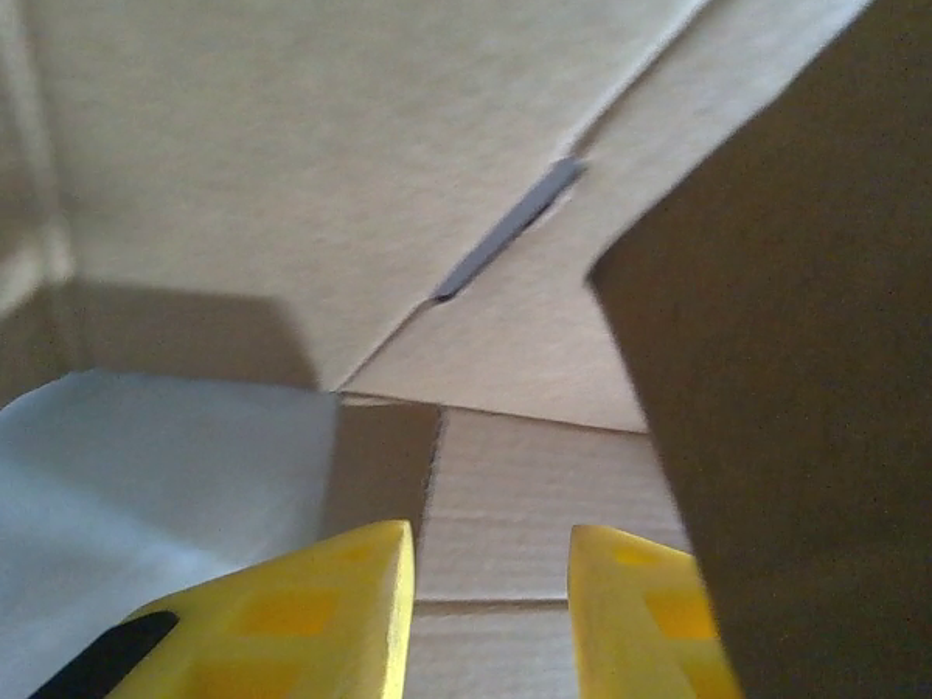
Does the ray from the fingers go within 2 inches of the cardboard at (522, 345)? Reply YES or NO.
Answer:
YES
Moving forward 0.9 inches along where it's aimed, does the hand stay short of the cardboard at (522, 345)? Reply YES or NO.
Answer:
YES
